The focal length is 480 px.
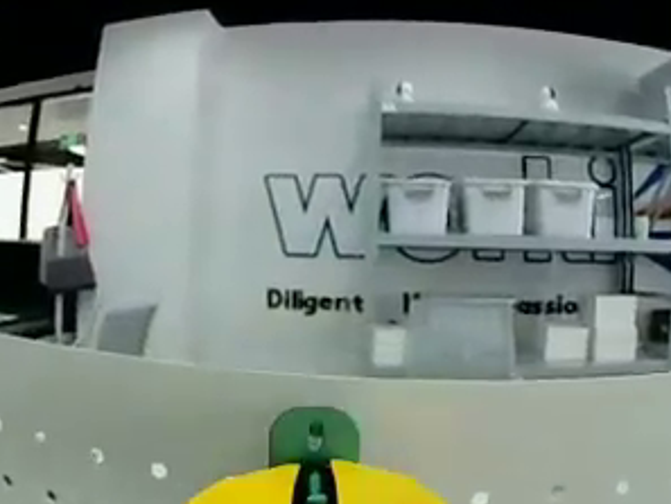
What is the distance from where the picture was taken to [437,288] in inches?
98.85

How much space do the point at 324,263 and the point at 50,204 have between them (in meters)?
2.275

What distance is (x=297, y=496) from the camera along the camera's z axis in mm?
96

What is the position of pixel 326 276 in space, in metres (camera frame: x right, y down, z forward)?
(-0.048, 0.134, 2.567)

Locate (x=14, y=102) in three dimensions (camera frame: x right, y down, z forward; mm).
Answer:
(-2776, -1293, 3324)

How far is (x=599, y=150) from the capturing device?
2.402 metres

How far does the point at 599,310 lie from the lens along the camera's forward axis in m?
1.931

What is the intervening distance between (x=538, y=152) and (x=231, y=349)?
2.053 metres

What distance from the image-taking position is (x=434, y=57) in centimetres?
256.8

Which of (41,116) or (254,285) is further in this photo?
(41,116)

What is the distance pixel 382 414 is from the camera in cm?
13.3

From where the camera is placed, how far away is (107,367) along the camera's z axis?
14.2 centimetres

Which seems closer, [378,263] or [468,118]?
[468,118]

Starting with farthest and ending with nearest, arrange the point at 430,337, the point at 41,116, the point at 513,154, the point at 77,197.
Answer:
the point at 41,116 > the point at 513,154 > the point at 77,197 > the point at 430,337

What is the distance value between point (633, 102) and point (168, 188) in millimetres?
2792

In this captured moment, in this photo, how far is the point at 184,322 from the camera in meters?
2.374

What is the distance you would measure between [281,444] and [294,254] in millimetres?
2471

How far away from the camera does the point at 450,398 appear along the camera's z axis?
131mm

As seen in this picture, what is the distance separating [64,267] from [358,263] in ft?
5.183

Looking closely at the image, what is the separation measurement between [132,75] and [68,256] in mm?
1087

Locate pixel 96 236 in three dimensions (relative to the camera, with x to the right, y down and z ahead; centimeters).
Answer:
(-132.3, -8.4, 241.2)

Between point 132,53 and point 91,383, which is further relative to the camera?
point 132,53

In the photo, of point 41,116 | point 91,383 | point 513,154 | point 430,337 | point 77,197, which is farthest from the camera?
point 41,116
